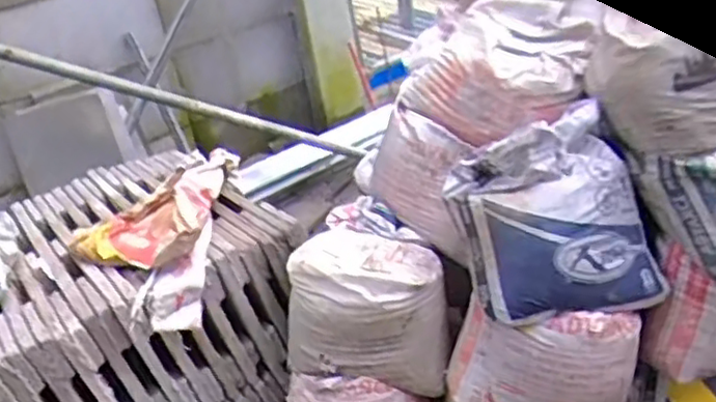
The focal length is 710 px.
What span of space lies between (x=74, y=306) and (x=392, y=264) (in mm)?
642

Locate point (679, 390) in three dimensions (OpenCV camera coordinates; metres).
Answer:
(0.638, 0.376, 1.419)

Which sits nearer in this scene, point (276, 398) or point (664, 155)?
point (664, 155)

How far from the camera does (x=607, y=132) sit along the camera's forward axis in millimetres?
1380

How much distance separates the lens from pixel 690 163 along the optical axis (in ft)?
4.140

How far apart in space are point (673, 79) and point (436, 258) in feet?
1.851

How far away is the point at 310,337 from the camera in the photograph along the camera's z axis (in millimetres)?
1431

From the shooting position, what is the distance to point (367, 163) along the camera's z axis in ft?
7.093

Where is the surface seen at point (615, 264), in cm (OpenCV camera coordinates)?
(47.4, 11.7, 131.5)

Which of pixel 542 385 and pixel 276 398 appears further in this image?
pixel 276 398

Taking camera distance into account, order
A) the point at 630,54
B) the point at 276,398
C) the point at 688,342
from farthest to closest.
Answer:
the point at 276,398 > the point at 688,342 > the point at 630,54

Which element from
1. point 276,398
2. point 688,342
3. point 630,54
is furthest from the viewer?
point 276,398

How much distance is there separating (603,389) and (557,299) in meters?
0.201

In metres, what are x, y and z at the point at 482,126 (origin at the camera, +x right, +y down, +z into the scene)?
(0.250, -0.150, 1.441)

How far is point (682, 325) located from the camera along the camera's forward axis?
136.1 cm

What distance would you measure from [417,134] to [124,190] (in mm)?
840

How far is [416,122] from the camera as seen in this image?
1.538 m

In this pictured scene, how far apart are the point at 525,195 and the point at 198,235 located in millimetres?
688

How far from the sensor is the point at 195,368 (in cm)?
152.6

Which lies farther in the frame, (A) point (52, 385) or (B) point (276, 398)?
(B) point (276, 398)

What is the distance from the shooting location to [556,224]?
4.259 feet

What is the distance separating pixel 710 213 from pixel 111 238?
1.198m

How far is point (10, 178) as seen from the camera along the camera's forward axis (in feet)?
8.389
